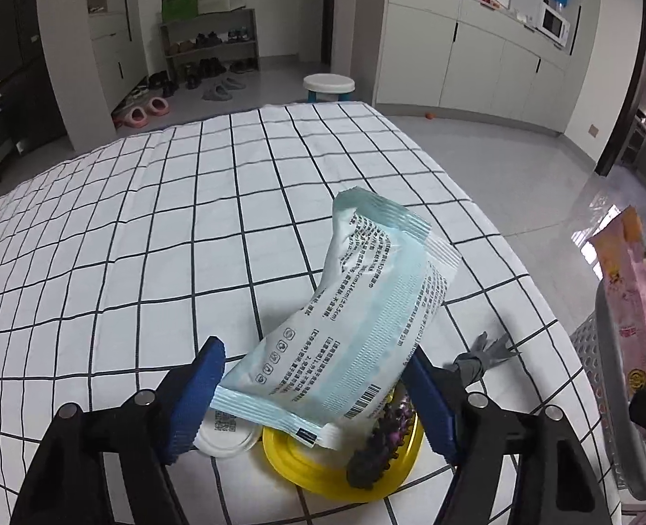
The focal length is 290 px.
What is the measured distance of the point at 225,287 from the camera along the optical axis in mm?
175

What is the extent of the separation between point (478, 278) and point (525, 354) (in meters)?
0.066

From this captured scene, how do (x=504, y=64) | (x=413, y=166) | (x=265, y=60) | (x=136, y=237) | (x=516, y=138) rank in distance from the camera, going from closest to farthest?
(x=136, y=237) < (x=413, y=166) < (x=504, y=64) < (x=516, y=138) < (x=265, y=60)

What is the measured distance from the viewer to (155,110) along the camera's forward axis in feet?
4.542

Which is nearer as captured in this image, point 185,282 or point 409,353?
point 409,353

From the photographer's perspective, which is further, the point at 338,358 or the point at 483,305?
the point at 483,305

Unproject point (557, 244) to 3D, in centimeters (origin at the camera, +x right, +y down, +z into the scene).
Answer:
(94.9, -7.8, 88.1)

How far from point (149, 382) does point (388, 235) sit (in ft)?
0.480

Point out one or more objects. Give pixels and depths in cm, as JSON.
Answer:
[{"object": "checked tablecloth", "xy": [123, 233], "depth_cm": 19.9}, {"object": "white round lid", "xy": [227, 437], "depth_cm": 11.9}, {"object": "pale blue printed packet", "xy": [358, 310], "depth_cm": 9.6}, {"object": "yellow lid", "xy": [311, 474], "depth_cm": 10.5}]

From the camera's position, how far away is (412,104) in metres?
1.358

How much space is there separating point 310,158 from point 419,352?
0.745 feet

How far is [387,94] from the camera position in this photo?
4.215 feet

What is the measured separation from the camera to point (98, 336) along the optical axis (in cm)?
14.2

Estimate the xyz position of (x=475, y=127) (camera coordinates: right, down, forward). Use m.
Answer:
(0.963, -0.843, 1.488)

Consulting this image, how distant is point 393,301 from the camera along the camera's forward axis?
9.8 centimetres

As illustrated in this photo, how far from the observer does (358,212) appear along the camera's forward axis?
4.20 inches

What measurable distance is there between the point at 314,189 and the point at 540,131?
2.528 m

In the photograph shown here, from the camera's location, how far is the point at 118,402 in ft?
0.392
